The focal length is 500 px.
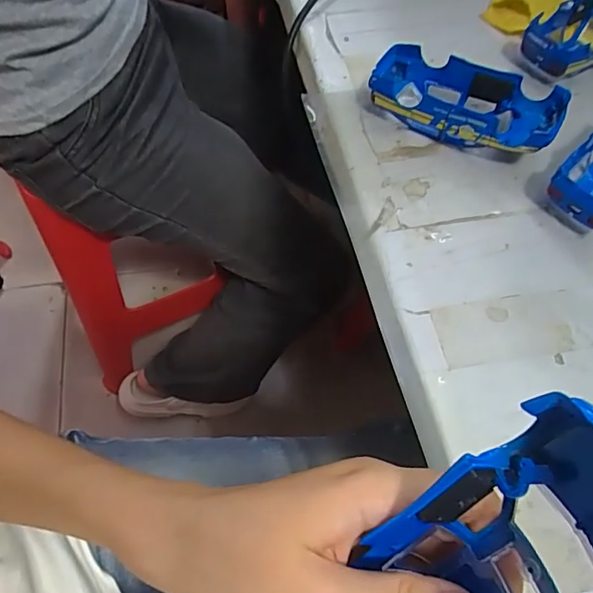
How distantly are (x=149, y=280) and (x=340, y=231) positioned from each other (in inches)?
25.10

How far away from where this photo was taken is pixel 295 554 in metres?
0.162

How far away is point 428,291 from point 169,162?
1.338 feet

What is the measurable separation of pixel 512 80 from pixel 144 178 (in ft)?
1.327

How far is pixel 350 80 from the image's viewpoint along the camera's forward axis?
40.9 centimetres

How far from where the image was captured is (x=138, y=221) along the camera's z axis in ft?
2.043

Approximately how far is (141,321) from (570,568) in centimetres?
75.9

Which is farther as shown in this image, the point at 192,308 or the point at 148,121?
the point at 192,308

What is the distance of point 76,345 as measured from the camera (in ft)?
3.637

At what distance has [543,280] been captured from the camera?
31.1 cm

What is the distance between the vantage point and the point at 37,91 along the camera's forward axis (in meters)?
0.509

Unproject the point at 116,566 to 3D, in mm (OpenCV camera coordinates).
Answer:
(-136, 205, 381)

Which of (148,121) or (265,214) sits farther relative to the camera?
(265,214)

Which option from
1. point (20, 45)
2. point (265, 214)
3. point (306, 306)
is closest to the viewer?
point (20, 45)

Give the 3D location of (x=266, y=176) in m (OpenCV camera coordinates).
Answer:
(-0.041, -0.160, 0.671)

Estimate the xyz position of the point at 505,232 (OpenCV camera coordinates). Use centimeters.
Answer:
(13.7, -4.2, 33.0)

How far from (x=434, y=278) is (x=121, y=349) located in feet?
2.309

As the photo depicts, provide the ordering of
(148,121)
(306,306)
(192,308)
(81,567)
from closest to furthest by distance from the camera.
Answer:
(81,567)
(148,121)
(306,306)
(192,308)

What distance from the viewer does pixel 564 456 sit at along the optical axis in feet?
0.498

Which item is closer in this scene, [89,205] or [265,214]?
[89,205]

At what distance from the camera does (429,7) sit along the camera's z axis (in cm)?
45.9

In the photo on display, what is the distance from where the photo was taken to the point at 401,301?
0.990ft

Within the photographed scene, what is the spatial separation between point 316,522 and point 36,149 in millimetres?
533
